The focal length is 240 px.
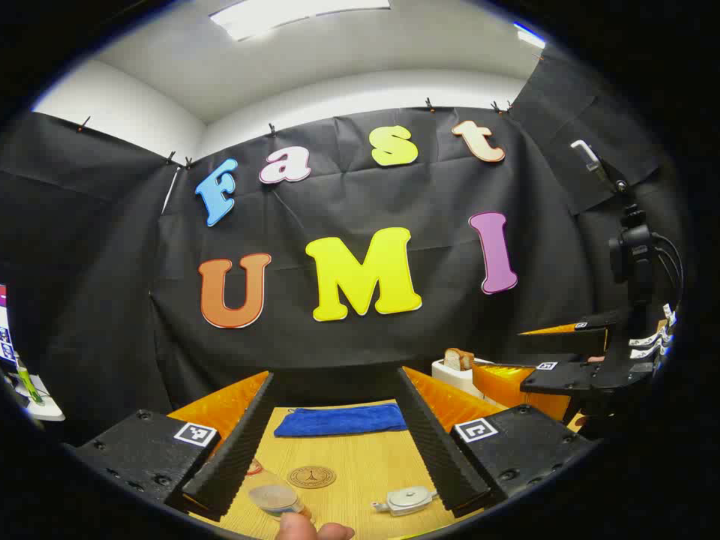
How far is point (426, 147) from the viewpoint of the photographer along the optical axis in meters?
0.904

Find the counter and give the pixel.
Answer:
(355, 457)

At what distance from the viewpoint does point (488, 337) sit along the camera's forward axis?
0.704 metres

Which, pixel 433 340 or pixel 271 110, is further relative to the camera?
pixel 271 110

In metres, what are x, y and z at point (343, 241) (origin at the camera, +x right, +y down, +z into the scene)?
(-0.054, -0.106, 0.767)

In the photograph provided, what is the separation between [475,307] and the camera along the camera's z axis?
705mm

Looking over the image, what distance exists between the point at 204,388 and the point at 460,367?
0.875m

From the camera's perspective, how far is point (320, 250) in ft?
2.499

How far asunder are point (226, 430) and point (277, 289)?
2.285 feet

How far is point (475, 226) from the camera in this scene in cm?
74.1

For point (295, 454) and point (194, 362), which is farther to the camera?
point (194, 362)

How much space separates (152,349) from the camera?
2.017 ft

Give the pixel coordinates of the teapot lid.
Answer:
[407, 500]

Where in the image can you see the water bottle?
(274, 496)

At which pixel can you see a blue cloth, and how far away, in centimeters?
[340,420], 54.5 centimeters

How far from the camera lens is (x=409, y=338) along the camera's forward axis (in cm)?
68.6

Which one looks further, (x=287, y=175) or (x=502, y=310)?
(x=287, y=175)

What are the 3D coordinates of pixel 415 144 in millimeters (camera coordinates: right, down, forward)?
(258, -634, 915)

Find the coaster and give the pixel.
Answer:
(311,476)

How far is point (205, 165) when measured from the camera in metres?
0.967

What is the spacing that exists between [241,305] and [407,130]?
1114 millimetres

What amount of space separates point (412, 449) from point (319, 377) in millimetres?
382
